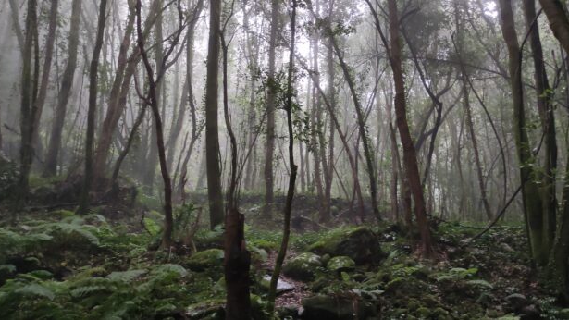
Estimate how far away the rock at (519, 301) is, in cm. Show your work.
Endpoints: (504, 300), (529, 300)
Real span ≈ 31.7 cm
Span in pixels = 529 - 504 = 25 px
Focal length ≈ 420 px
Depth = focal length · real span / span in pixels = 420 · 31.7 / 25 = 532.6 cm
